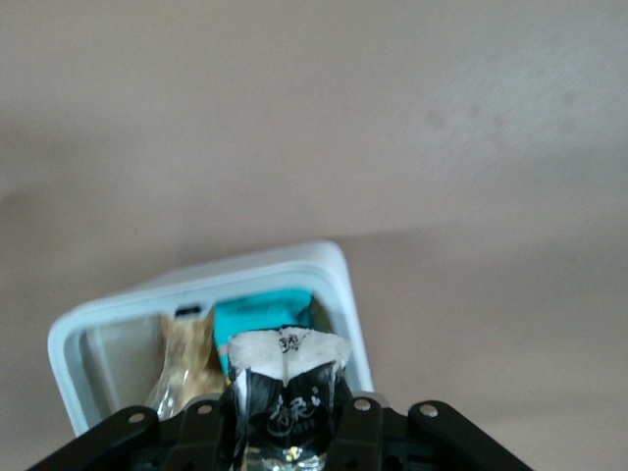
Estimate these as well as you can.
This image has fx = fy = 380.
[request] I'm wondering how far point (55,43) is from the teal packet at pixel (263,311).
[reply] Somewhere around 26.8 cm.
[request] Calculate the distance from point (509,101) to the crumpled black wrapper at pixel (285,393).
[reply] ~24.7 cm
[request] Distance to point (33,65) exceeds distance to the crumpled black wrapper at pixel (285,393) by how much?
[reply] My estimate is 17.2 cm.
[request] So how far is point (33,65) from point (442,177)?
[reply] It comes to 31.8 cm.
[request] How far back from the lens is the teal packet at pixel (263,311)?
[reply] About 18.7 cm from the camera.
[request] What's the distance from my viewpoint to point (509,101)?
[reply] The camera is 26.0 cm from point (509,101).
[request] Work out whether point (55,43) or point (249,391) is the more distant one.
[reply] Point (55,43).
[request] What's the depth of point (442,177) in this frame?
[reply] The camera is 27.0 cm from point (442,177).
